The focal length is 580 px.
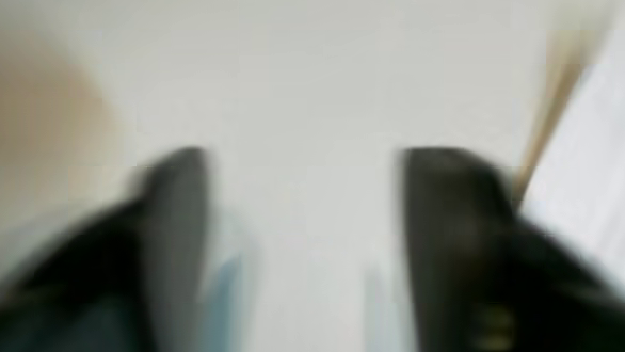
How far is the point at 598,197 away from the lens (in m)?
0.195

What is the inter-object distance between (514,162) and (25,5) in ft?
0.545

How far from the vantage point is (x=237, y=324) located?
0.177 metres

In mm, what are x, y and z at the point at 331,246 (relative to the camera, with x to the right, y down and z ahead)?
(6, 23, 184)

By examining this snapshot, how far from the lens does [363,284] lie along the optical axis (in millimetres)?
183

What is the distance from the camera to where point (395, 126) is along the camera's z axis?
0.193m

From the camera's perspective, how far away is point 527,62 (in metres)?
0.201

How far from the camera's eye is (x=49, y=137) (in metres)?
0.182

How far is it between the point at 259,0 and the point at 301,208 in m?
0.071

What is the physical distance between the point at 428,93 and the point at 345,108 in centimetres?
2.9

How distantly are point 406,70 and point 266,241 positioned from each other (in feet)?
0.242

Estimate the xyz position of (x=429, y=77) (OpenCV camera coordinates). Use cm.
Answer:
(3.9, -3.3, 19.7)

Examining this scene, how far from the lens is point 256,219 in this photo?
0.184m

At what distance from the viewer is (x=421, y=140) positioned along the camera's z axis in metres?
0.193

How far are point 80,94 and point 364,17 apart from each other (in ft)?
0.313

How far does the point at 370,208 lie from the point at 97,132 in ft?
0.294

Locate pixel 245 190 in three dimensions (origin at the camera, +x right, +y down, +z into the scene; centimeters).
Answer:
(-2.1, 0.5, 18.5)

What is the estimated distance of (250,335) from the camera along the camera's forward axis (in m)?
0.177
